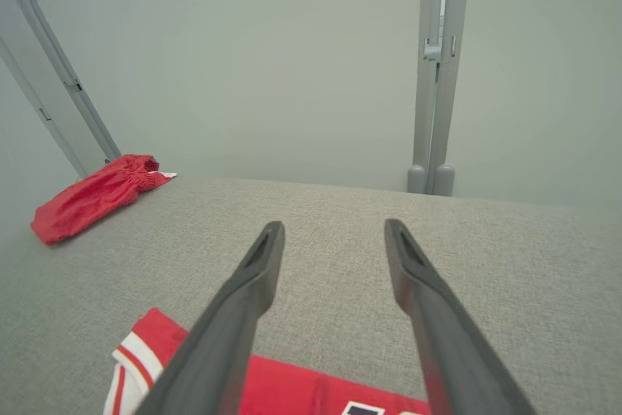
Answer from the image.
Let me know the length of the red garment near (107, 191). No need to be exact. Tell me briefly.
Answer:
I'd put the red garment near (107, 191) at 0.23 m.
